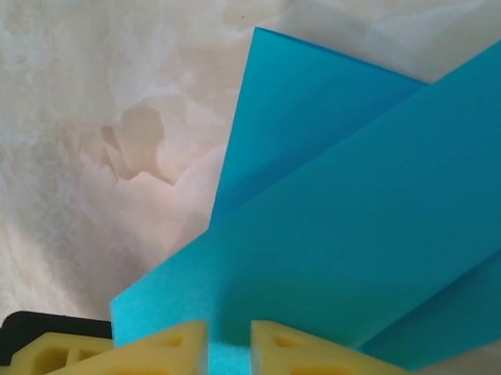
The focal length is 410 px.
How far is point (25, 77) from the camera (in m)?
0.202
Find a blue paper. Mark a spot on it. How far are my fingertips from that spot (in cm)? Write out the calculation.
Where the fingertips would meet: at (230, 339), depth ≈ 9.3 cm
Blue paper: at (441, 181), depth ≈ 6.7 cm
Forward = object depth - fingertip depth = 6.7 - 9.3 = -2.6 cm
Right of the fingertips ≈ 3.5 cm
Down from the fingertips ≈ -3.6 cm
Straight-line distance = √(forward² + right² + down²) = √((-2.6)² + 3.5² + (-3.6)²) = 5.7 cm
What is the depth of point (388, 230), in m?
0.072
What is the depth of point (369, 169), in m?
0.072
